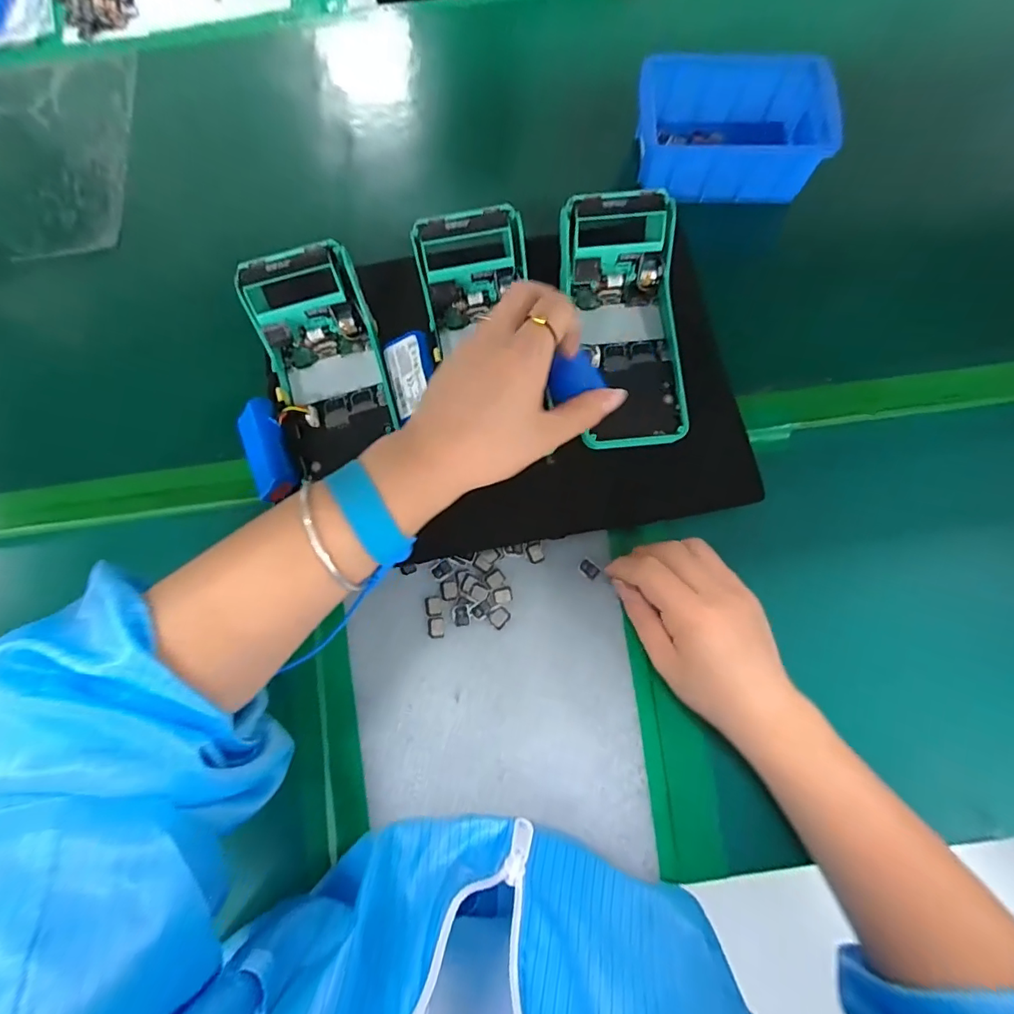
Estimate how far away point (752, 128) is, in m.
0.365
